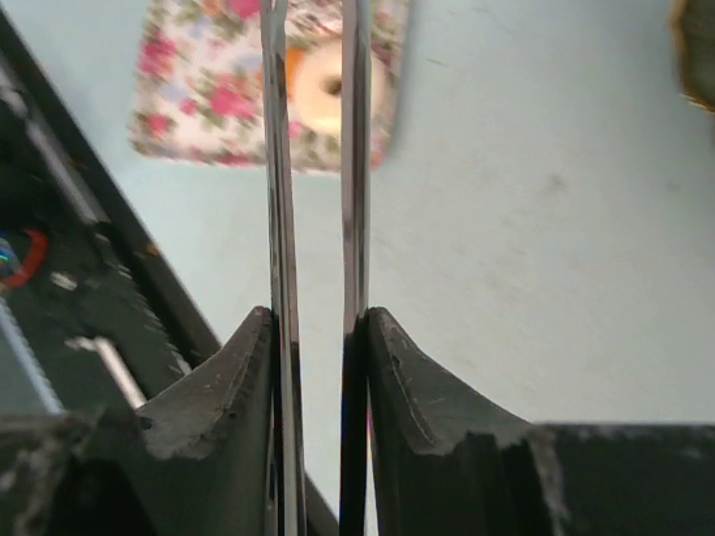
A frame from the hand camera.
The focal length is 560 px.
> Would the spot at pixel 701,208 be more than 9 inches from the camera in this shot? Yes or no?
Yes.
> Depth-wise, the spot at pixel 593,208 or the spot at pixel 106,129: which comes first?
The spot at pixel 593,208.
> How far does the camera sit from the spot at pixel 69,243? Round it.
18 inches.
> In this picture, how far from the camera is the spot at pixel 478,364? Round it.
16 inches.
> At what distance from the camera does the spot at pixel 432,265 appear? Round it.
16 inches.
> How far does the spot at pixel 163,303 lie from the point of view of this shot? Round it.
18 inches.
